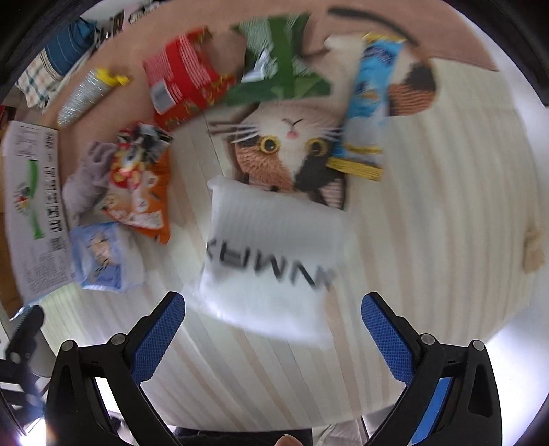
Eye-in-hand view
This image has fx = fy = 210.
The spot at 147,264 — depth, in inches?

about 8.9 in

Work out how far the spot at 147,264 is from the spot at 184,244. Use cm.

about 6.4 cm

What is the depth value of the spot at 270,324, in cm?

about 16.9 cm

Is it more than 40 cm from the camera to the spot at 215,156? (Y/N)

N

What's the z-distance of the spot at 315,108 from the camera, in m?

about 0.188 m

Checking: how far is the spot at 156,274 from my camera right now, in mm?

about 226 mm

